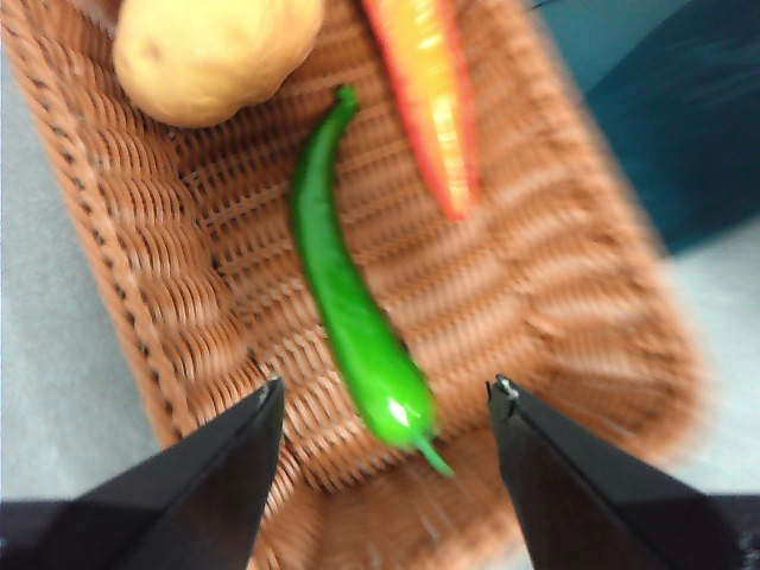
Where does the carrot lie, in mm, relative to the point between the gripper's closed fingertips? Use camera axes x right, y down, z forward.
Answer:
(19, -111, 109)
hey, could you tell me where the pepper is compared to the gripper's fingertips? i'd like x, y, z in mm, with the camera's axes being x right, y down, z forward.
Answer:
(-16, -24, 96)
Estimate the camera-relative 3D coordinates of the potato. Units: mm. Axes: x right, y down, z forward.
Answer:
(-69, -89, 207)
